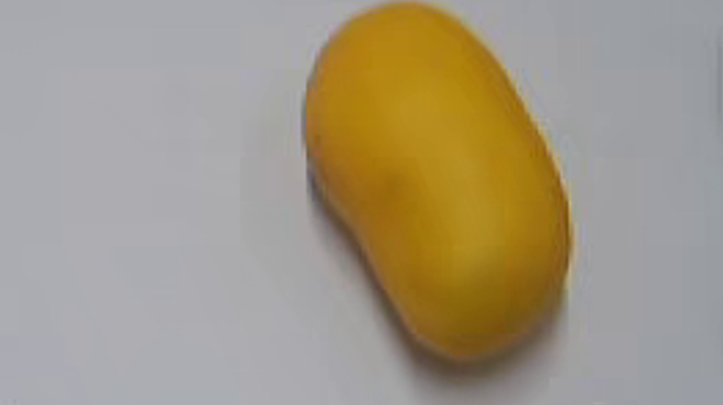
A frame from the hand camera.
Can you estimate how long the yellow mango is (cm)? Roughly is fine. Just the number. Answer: 11
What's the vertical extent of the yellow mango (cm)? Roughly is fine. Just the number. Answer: 5
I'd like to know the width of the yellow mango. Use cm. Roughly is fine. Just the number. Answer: 6
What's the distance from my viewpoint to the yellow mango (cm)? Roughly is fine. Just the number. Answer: 36
